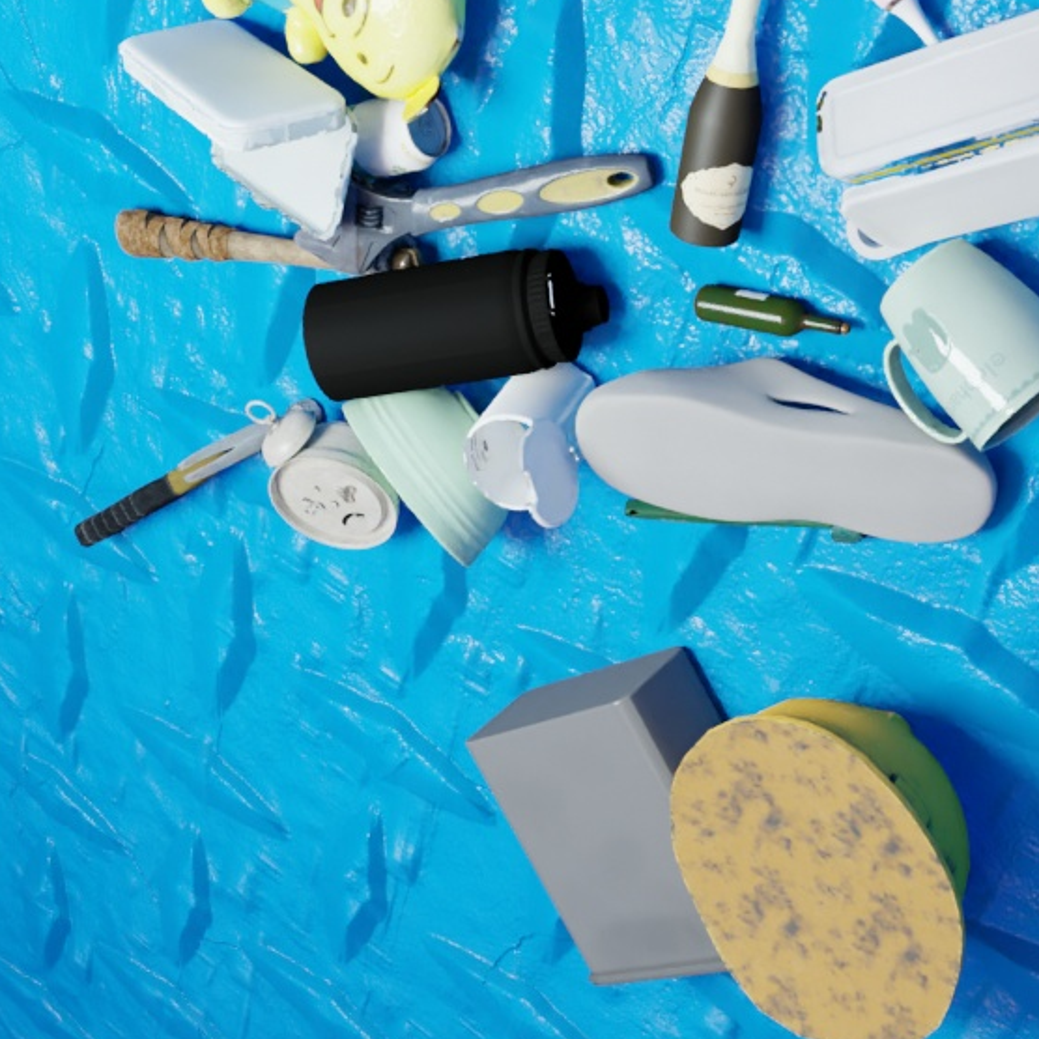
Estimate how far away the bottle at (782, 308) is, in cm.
109.1
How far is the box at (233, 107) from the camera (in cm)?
120.9
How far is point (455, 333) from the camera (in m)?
1.14
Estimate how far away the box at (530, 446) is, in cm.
116.6
